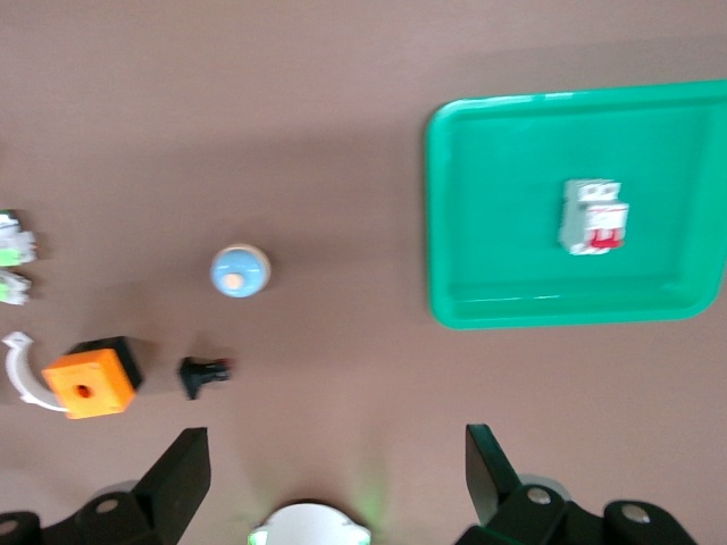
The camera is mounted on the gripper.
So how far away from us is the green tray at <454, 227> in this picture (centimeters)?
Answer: Estimated at 51.6 centimeters.
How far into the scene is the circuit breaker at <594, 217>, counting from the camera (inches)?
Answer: It's about 17.2 inches away.
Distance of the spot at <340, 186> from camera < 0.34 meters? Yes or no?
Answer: no
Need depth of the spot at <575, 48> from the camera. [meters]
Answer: About 0.439 meters.
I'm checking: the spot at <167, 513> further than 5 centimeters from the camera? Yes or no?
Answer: yes
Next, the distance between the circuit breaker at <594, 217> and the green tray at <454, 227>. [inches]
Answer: That's roughly 5.8 inches.
